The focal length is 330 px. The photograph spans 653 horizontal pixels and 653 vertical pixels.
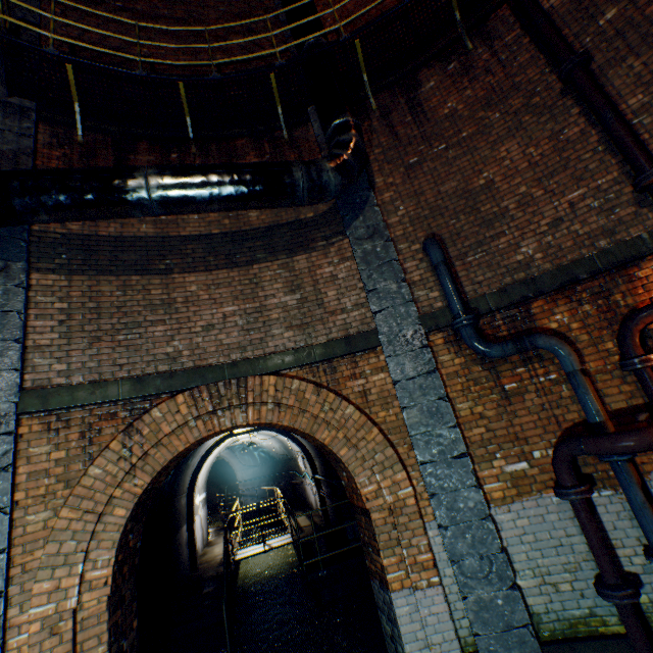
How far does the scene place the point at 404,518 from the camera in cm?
437

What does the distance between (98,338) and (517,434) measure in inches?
237

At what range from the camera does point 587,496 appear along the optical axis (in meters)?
3.70

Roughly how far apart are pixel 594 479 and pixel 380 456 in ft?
8.64

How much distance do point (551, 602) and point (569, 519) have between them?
3.23 feet

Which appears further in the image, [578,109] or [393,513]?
[578,109]

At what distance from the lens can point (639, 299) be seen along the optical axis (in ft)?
13.6

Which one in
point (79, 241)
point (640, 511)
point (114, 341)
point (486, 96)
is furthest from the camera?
point (486, 96)

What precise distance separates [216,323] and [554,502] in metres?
5.33

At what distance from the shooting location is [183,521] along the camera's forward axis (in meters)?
10.1

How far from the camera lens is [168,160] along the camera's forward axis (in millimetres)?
6270

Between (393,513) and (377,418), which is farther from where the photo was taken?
(377,418)

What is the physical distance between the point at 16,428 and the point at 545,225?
7449 millimetres

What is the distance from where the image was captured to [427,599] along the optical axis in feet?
13.4

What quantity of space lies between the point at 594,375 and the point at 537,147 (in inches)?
138

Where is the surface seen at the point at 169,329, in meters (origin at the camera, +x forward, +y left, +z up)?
(5.07, 2.43, -0.04)

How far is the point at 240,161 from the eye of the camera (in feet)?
21.5

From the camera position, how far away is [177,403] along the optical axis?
4570mm

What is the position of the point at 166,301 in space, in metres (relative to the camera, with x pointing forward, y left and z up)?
(5.23, 2.56, 0.40)

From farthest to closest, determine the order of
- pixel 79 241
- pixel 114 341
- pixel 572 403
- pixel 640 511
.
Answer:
pixel 79 241
pixel 114 341
pixel 572 403
pixel 640 511

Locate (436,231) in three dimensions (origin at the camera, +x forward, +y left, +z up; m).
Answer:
(5.52, -1.85, 1.61)

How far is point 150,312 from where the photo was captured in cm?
507
